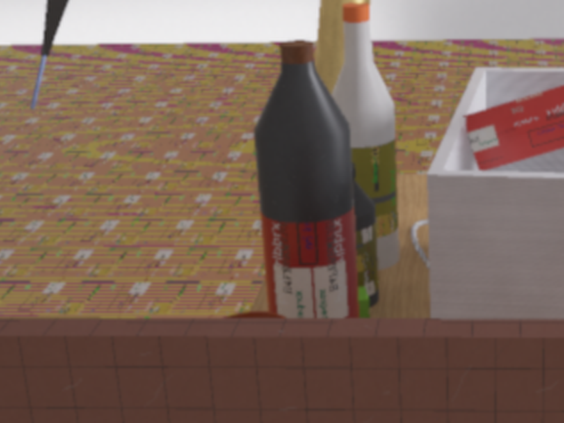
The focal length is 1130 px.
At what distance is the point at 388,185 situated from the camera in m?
1.28

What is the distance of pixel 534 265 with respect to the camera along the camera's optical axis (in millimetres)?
938

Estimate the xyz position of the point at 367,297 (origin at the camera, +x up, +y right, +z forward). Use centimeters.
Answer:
(-8.9, 8.7, 116.0)

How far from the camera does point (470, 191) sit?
3.051 ft

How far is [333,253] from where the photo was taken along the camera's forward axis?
1046 millimetres

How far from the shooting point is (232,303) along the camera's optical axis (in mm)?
2807

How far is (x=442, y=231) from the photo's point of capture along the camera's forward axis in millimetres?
950

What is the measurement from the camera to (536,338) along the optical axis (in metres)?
0.52

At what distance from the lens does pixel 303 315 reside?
3.486ft

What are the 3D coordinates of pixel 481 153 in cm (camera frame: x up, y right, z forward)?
(5.6, 19.3, 108.7)

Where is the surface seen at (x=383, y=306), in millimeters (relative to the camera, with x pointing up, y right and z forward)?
(-102, 108, 1212)

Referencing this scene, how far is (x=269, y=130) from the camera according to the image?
1.02 meters
